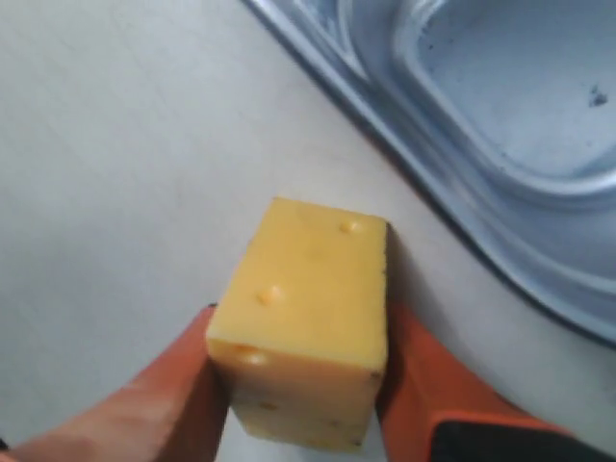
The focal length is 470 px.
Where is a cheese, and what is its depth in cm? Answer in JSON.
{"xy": [295, 337], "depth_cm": 8.8}
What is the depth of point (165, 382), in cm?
7.9
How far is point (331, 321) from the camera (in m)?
0.091
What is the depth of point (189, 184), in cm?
13.6
